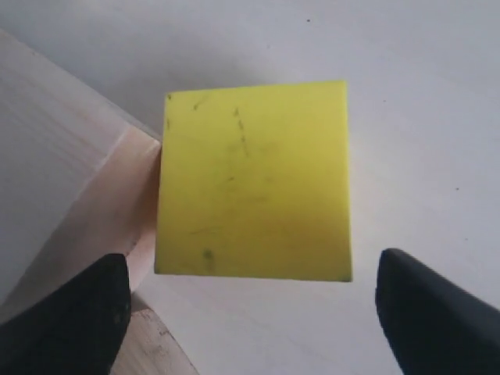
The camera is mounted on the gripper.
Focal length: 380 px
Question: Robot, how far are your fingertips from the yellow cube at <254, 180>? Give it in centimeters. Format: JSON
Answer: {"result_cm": 3.2}

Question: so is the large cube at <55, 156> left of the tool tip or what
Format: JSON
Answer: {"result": true}

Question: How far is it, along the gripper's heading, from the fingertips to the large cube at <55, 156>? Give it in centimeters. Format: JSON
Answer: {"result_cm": 0.9}

